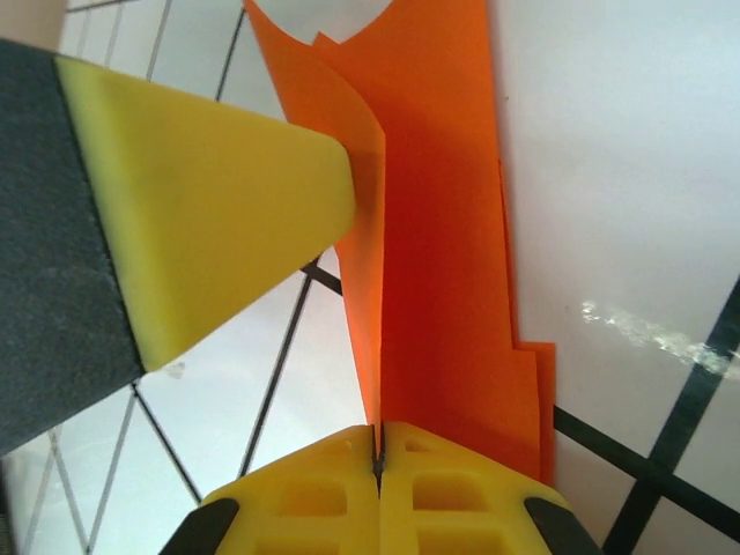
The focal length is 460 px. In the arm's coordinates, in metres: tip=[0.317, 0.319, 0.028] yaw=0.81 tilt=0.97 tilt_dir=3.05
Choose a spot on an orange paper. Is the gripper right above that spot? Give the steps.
Orange paper: pixel (434, 221)
Where the gripper would land: (430, 443)
Offset right in the image: about 0.008 m
Offset up in the image: about 0.051 m
Image right, in the arm's axes = (cos(yaw), sin(yaw)) = (cos(0.81), sin(0.81)) = (0.689, 0.724)
Image up, in the arm's axes = (-sin(yaw), cos(yaw)) = (-0.724, 0.689)
Move = offset right * image right + offset up * image up = 0.008 * (0.689, 0.724) + 0.051 * (-0.724, 0.689) = (-0.031, 0.041) m
Target = tip + move = (0.317, 0.319) + (-0.031, 0.041) = (0.286, 0.360) m
Distance to move = sqrt((-0.031)^2 + 0.041^2) = 0.051 m
Lined up (within 0.02 m)? 0.051 >= 0.02, so no
